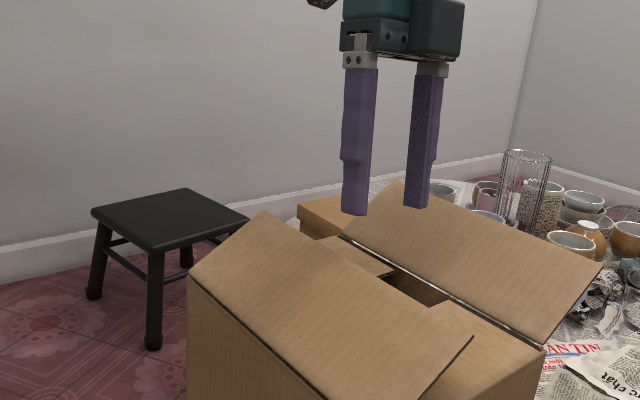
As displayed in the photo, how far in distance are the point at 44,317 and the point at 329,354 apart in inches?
45.19

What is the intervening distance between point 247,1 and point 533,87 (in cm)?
155.1

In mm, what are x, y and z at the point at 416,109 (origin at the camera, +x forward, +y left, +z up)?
(417, -72, 68)

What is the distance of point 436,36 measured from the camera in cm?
34.9

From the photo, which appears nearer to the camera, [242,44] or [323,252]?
[323,252]

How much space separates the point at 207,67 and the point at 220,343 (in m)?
1.274

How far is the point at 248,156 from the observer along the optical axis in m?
1.763

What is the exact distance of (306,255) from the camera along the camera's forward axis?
417 mm

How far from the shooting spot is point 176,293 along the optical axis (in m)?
1.426

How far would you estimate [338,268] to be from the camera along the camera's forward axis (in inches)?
15.61

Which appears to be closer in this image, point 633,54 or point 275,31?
point 275,31

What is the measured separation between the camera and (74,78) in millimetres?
1359

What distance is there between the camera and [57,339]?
1.208 meters

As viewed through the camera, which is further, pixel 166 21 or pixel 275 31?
pixel 275 31

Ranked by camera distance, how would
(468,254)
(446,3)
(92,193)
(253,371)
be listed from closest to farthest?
(446,3) < (253,371) < (468,254) < (92,193)

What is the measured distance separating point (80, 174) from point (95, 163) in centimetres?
4.7

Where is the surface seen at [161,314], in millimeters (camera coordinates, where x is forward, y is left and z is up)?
(1192, 341, -246)

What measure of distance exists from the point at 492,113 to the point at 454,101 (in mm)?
307

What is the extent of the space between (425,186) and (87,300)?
117.2cm

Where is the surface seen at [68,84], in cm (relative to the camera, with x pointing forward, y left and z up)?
(135.5, 61.4, 28.2)

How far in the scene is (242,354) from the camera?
15.60 inches

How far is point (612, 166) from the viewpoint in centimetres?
235.4

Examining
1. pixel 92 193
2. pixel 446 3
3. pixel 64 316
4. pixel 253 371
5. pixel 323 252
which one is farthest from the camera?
pixel 92 193
